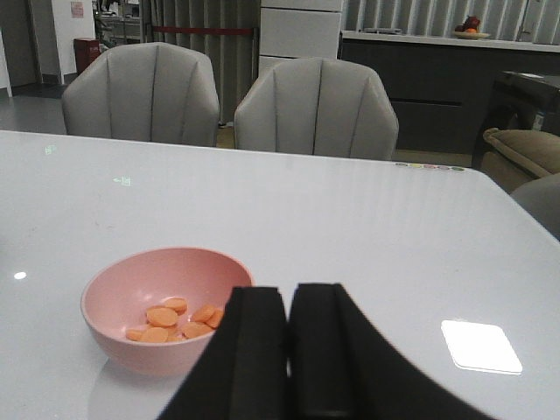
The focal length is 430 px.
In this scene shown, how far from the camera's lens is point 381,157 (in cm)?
121.5

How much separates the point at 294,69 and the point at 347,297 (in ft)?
4.184

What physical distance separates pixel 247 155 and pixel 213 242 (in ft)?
1.221

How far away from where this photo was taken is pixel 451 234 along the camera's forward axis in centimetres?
60.3

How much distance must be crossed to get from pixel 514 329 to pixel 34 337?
44.1cm

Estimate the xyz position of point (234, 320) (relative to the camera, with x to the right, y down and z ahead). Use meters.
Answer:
(-0.010, 0.028, 0.099)

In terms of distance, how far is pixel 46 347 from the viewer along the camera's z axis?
36.1 cm

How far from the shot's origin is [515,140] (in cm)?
146.1

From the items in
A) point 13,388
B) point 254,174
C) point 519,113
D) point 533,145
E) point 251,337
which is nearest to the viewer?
point 251,337

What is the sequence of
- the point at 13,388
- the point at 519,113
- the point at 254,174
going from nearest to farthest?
the point at 13,388 → the point at 254,174 → the point at 519,113

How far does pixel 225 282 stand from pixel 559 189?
0.574 meters

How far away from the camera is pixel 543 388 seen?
35.3 centimetres

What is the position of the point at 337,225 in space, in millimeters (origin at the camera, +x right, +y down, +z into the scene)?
(84, 36, 608)

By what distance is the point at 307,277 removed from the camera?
482mm

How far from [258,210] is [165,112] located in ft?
2.836

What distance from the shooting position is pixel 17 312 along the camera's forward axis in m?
0.399

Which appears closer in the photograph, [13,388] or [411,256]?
[13,388]

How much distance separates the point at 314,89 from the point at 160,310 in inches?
41.58

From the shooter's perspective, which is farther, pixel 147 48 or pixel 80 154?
pixel 147 48

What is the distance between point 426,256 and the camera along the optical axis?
0.542 m

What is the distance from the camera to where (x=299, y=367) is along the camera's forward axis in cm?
8.7

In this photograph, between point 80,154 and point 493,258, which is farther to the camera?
point 80,154

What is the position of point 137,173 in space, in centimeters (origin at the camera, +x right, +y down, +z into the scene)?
(-24.3, -4.6, 75.2)
